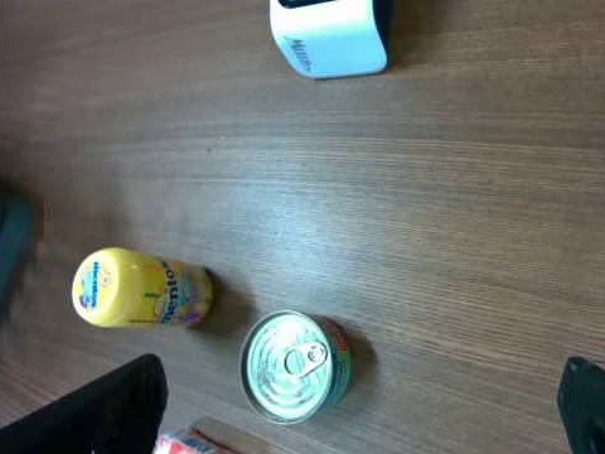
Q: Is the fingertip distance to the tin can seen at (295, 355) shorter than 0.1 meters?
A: No.
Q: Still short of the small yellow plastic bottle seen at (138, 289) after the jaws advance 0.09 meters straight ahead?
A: Yes.
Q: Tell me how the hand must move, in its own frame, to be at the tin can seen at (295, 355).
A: Left: 0.047 meters, down: 0.127 meters, forward: 0.147 meters.
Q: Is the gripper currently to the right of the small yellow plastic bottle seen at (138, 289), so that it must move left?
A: Yes.
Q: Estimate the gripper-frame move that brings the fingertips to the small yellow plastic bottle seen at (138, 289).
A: Left: 0.161 meters, down: 0.090 meters, forward: 0.171 meters.
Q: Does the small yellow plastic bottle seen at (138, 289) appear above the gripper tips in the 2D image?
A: Yes.
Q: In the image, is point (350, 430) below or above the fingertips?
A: Below.
